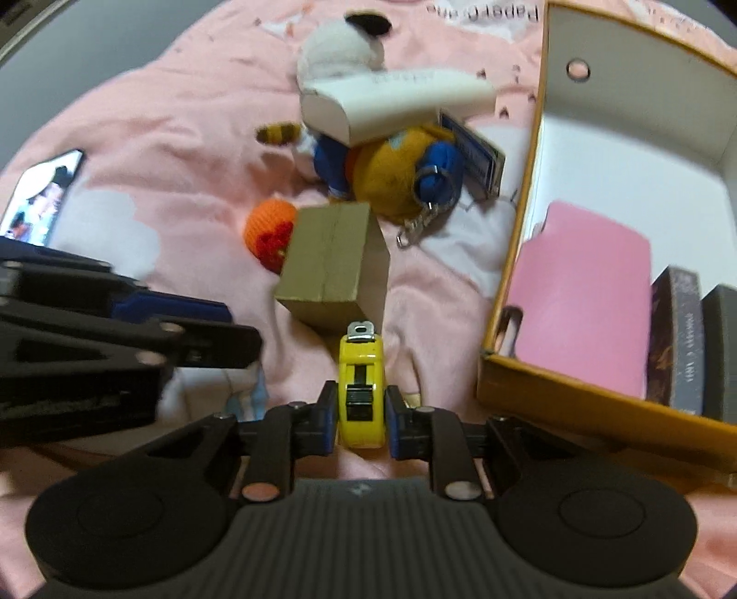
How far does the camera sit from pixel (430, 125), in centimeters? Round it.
About 22 cm.
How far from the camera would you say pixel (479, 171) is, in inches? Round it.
About 9 in.
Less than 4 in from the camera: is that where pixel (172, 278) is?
No.
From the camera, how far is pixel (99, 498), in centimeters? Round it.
About 4 cm.
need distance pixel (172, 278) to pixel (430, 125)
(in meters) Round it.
About 0.20 m.
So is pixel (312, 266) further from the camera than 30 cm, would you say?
No.
